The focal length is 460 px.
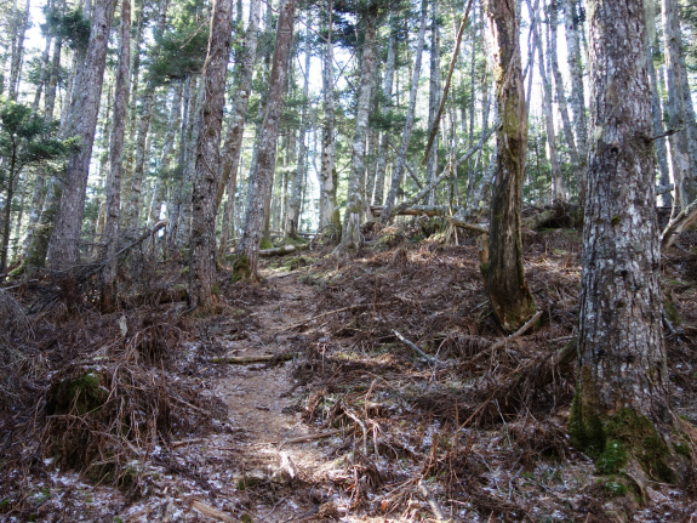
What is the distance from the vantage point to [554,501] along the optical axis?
10.2 ft

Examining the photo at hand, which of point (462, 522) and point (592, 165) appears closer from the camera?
point (462, 522)

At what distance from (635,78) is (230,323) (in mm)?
6382

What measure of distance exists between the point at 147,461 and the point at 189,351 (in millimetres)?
3134

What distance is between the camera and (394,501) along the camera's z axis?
10.4 ft

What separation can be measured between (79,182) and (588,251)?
34.8 ft

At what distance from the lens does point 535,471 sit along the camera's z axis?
3487 mm

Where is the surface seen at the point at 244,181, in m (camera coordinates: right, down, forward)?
(-8.89, -6.81, 39.32)

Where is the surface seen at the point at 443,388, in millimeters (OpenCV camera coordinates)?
(988, 1333, 4878)

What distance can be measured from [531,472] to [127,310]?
665 cm

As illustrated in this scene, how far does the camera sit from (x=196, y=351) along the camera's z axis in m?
6.47

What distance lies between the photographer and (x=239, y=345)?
6.99 m

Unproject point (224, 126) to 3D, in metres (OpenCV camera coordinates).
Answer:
(-8.82, -9.59, 32.88)

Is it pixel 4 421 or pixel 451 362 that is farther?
pixel 451 362

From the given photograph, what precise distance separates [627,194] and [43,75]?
24.3 metres

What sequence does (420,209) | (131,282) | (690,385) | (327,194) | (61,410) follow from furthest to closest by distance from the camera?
(327,194) → (420,209) → (131,282) → (690,385) → (61,410)

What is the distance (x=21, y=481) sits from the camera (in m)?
2.97

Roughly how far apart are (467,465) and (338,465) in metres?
0.99

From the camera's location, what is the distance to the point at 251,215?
36.6 ft

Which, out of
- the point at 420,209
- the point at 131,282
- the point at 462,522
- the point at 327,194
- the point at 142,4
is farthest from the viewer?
the point at 142,4

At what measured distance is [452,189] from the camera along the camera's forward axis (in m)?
11.1

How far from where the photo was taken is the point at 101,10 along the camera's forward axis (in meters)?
10.8

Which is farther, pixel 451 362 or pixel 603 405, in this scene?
pixel 451 362
